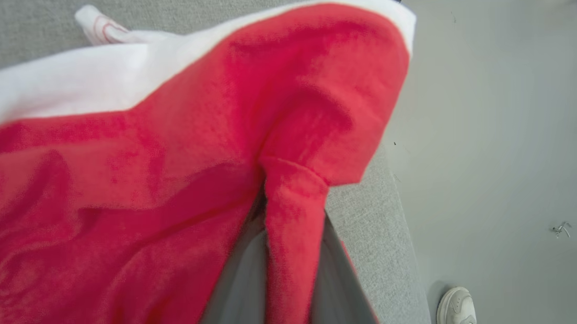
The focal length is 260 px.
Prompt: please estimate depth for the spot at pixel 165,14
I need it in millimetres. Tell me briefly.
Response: Looks like 140 mm.

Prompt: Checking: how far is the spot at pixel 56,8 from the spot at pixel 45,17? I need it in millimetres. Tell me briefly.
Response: Roughly 7 mm.

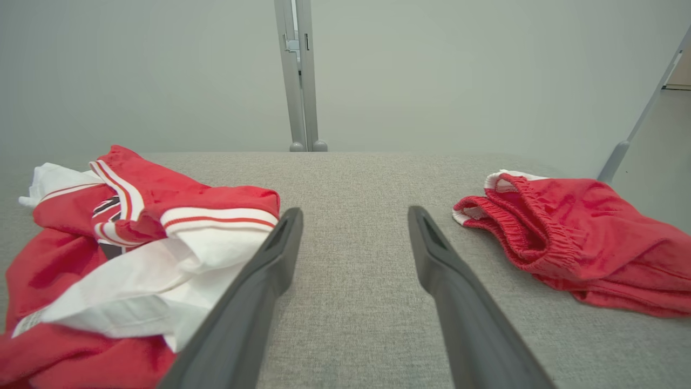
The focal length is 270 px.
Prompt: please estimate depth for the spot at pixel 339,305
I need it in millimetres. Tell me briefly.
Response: Looks like 186 mm.

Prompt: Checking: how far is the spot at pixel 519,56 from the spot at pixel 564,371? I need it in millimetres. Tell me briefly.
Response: Roughly 708 mm.

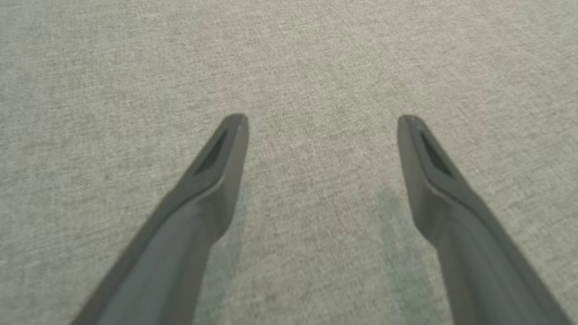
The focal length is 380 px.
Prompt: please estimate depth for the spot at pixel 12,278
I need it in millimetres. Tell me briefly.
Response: Looks like 98 mm.

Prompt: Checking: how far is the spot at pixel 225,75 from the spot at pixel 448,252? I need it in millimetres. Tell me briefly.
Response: Roughly 103 mm.

